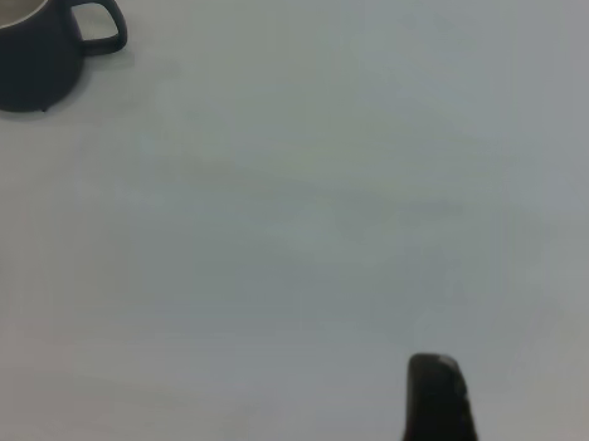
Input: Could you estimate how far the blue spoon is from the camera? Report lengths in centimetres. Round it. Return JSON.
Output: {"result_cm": null}
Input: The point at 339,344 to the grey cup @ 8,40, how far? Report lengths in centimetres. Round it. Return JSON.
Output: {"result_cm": 29}
